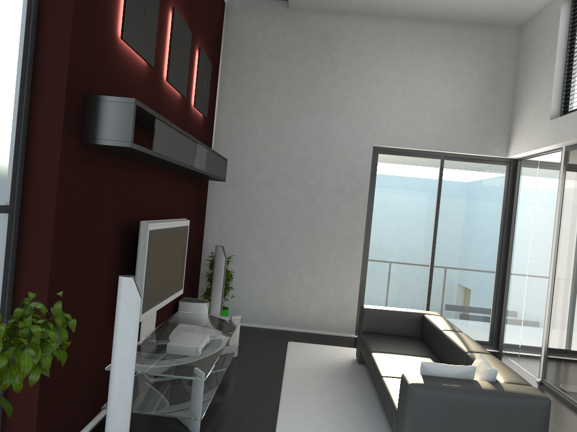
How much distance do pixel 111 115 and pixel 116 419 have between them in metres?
1.92

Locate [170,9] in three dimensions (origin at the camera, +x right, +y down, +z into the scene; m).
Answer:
(-1.08, -1.89, 4.56)

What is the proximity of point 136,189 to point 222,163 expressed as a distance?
2241mm

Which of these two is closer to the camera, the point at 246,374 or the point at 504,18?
the point at 246,374

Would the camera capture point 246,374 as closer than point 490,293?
Yes

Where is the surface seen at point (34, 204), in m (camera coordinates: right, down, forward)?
(-1.43, -0.07, 2.81)

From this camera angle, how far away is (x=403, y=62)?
6.94 metres

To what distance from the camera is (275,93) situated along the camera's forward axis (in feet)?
23.0

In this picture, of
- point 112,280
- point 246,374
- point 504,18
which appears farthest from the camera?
point 504,18

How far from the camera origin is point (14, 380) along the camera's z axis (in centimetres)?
124

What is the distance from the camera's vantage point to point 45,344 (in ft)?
4.16

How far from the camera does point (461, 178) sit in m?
7.05

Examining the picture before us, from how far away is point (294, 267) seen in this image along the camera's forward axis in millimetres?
7021

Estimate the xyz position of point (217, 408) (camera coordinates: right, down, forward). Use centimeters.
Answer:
(-58, 159, 412)

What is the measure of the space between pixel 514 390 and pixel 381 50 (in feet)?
16.6

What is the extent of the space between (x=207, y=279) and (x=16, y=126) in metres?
4.57

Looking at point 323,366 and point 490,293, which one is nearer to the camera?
point 323,366

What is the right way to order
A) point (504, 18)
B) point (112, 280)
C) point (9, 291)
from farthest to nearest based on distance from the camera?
1. point (504, 18)
2. point (112, 280)
3. point (9, 291)

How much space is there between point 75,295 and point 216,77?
447 cm

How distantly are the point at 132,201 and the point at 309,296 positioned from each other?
3573 mm

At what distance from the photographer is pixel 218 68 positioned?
23.0ft

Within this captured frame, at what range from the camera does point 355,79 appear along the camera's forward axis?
6964 millimetres

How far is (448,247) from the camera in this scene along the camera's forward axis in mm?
7070
